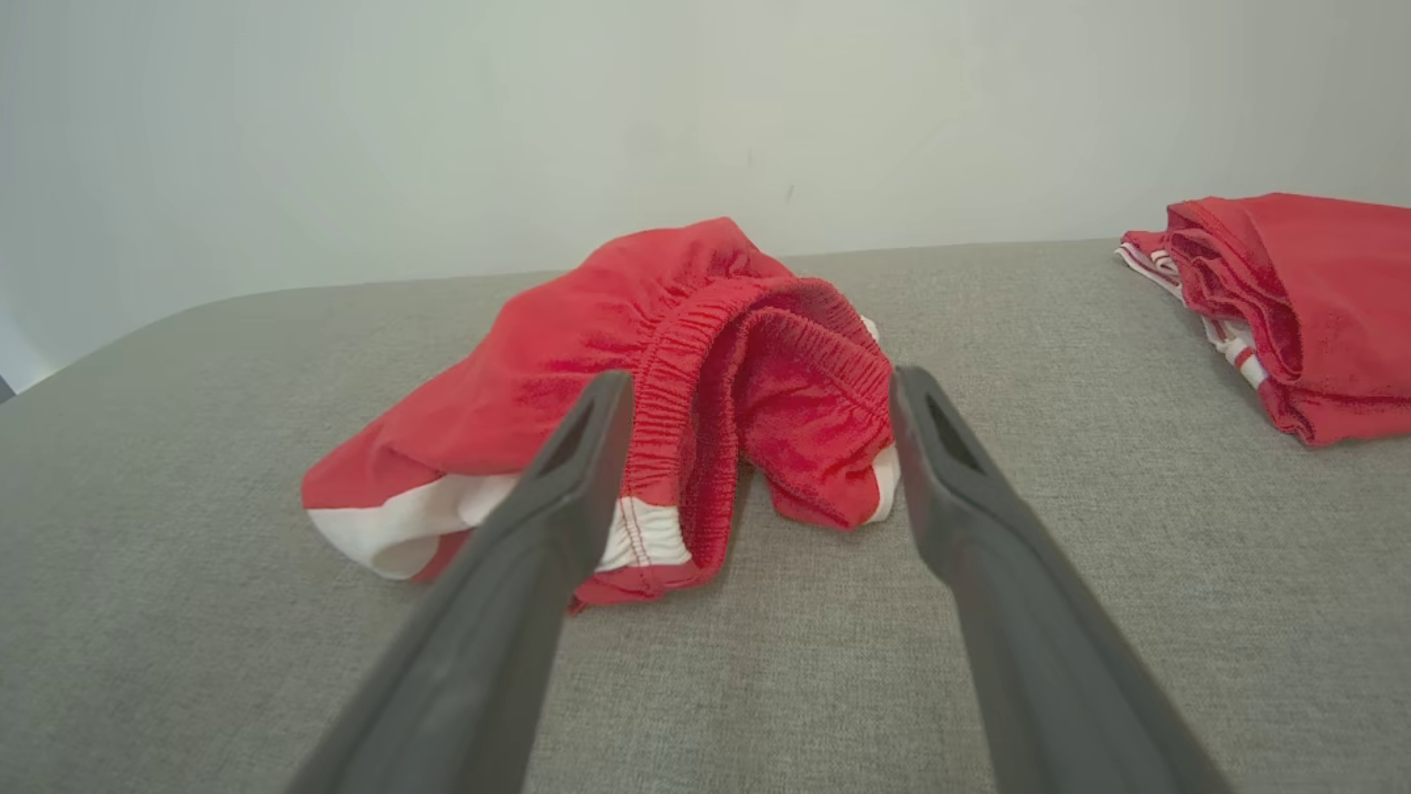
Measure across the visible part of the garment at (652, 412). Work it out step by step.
True size ≈ 19.7 cm
Endpoints: (321, 531), (873, 334)
Size in pixels = sqrt((873 - 321)^2 + (531 - 334)^2) = 586 px
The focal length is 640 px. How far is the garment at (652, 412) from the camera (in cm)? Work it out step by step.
Depth = focal length * true size / size in pixels = 640 * 19.7 / 586 = 21.5 cm
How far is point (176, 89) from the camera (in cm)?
63.3
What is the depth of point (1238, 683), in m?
0.164
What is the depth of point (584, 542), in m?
0.085
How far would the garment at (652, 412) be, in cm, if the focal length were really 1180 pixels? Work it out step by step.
Depth = focal length * true size / size in pixels = 1180 * 19.7 / 586 = 39.7 cm
